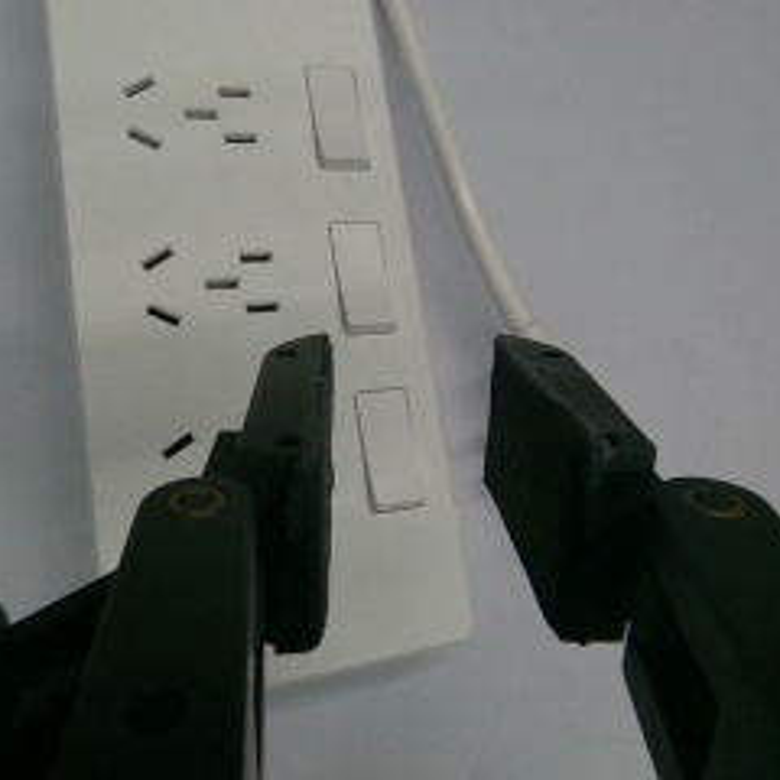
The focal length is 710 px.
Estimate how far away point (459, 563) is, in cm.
17.2
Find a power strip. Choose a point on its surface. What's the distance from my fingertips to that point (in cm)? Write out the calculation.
Where the fingertips would meet: at (427, 402), depth ~ 11.2 cm
Power strip: at (242, 242), depth ~ 17.1 cm
Forward = object depth - fingertip depth = 17.1 - 11.2 = 5.9 cm
Right of the fingertips ~ -3.9 cm
Down from the fingertips ~ -3.8 cm
Straight-line distance = sqrt(forward**2 + right**2 + down**2) = sqrt(5.9**2 + (-3.9)**2 + (-3.8)**2) = 8.0 cm
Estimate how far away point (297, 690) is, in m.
0.180
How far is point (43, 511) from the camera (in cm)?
16.8
